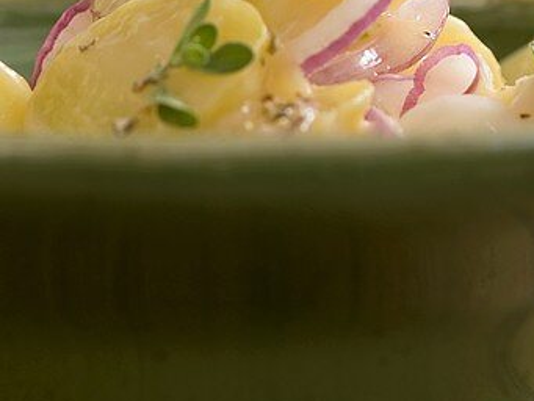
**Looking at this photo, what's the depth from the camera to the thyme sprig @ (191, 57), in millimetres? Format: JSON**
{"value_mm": 524}

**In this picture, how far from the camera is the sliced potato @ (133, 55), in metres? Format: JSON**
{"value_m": 0.53}

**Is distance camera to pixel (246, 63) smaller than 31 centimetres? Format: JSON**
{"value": false}

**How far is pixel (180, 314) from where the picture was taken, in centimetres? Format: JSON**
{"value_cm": 52}

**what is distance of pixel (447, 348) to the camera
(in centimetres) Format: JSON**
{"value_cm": 53}

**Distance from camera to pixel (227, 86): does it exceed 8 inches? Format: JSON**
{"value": true}

